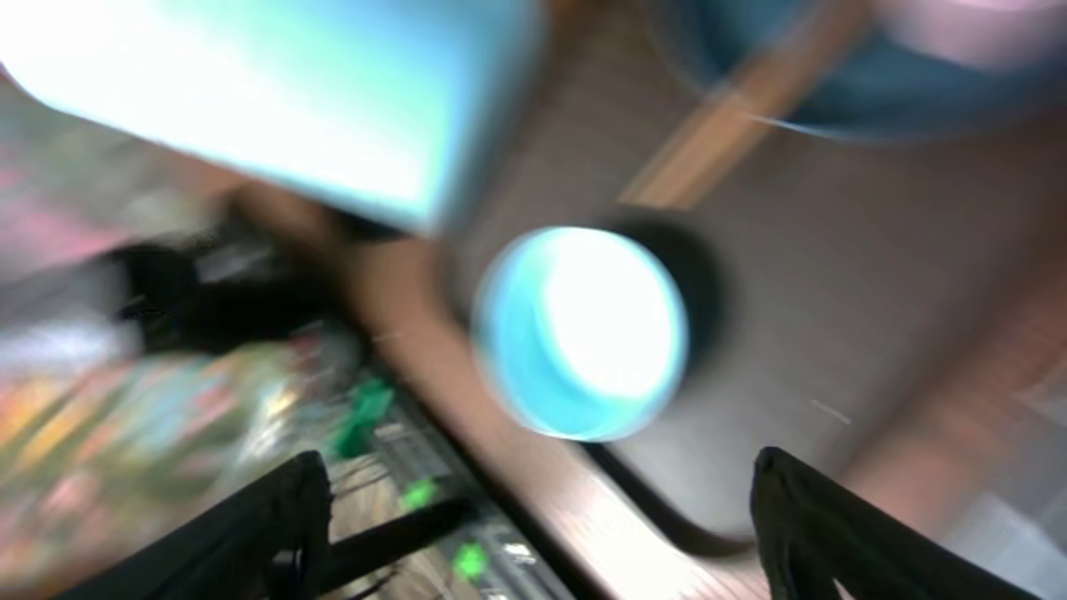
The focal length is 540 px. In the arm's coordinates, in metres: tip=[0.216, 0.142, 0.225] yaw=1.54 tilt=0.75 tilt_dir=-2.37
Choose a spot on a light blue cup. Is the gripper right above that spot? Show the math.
Light blue cup: pixel (579, 314)
Where the gripper would land: (772, 388)
Error right in the image ≈ -0.116 m
Error up in the image ≈ 0.041 m
Image right, in the arm's axes = (cos(yaw), sin(yaw)) = (cos(1.54), sin(1.54)) = (0.031, 1.000)
Image up, in the arm's axes = (-sin(yaw), cos(yaw)) = (-1.000, 0.031)
Move = error right * image right + error up * image up = -0.116 * (0.031, 1.000) + 0.041 * (-1.000, 0.031) = (-0.045, -0.115) m
Target = tip + move = (0.216, 0.142) + (-0.045, -0.115) = (0.171, 0.027) m
Length of the move = sqrt((-0.045)^2 + (-0.115)^2) = 0.123 m
Lined up (within 0.02 m)? 0.123 >= 0.02, so no
